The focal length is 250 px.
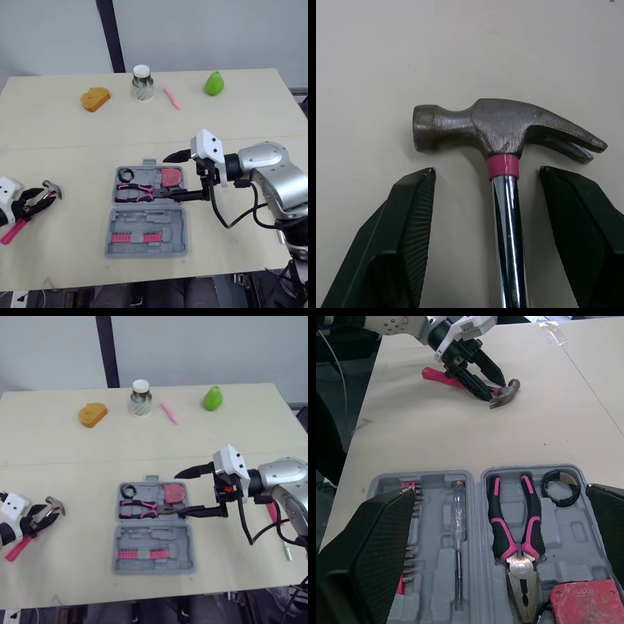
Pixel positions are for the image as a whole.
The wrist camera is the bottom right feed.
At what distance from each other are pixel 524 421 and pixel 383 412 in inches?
9.01

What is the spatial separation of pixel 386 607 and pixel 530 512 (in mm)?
208

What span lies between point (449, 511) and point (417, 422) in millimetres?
177

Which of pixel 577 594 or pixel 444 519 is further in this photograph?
pixel 444 519

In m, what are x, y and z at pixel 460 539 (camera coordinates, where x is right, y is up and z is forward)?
(-0.009, -0.068, 0.250)

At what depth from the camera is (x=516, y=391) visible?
423mm

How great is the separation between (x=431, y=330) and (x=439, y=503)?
280 mm

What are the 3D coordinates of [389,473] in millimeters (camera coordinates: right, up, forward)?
(-96, -4, 306)

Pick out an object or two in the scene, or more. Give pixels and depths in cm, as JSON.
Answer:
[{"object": "open case", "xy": [436, 565], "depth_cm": 23.7}]

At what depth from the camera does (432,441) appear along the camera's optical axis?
36.3 centimetres

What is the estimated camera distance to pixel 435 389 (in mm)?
447

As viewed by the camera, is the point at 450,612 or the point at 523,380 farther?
the point at 523,380

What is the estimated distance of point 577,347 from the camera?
542mm

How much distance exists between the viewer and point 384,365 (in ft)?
1.698

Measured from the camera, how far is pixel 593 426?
1.220 ft

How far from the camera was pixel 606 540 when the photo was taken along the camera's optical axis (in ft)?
0.287

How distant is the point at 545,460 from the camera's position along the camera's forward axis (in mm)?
330

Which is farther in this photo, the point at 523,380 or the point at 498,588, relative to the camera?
the point at 523,380
